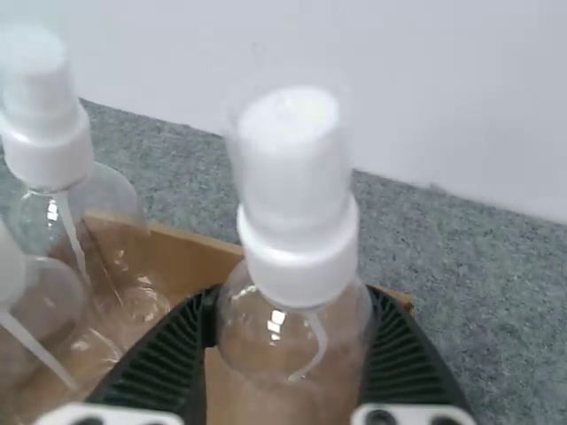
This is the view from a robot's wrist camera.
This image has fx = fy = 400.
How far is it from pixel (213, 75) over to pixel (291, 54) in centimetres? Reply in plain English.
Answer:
Going straight from pixel (213, 75) to pixel (291, 54) covers 7.1 centimetres.
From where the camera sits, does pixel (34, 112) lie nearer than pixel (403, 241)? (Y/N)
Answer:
Y
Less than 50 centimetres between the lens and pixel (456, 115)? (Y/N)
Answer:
Y
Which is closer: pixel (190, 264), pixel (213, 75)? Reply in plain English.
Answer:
Measured from the camera, the closer of pixel (190, 264) and pixel (213, 75) is pixel (190, 264).
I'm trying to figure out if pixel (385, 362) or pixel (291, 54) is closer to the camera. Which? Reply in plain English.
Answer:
Comparing pixel (385, 362) with pixel (291, 54), the nearer to the camera is pixel (385, 362).
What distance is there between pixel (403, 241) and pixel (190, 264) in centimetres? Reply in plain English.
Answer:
The vector from pixel (403, 241) to pixel (190, 264) has a length of 15.1 centimetres.
